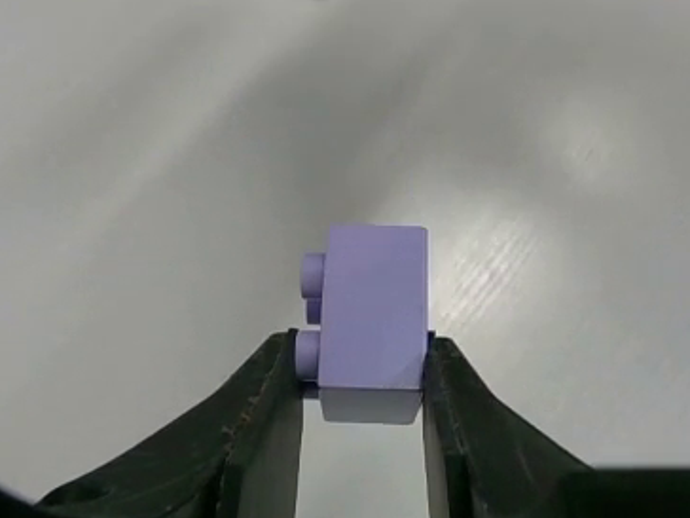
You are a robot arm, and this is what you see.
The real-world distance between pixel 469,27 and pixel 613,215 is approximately 14.4 cm.
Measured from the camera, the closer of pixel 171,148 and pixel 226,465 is pixel 226,465.
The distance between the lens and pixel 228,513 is 7.9 cm.
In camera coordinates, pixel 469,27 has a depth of 45.0 cm.
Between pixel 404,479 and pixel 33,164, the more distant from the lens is pixel 33,164.
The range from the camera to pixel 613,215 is 41.4 cm.
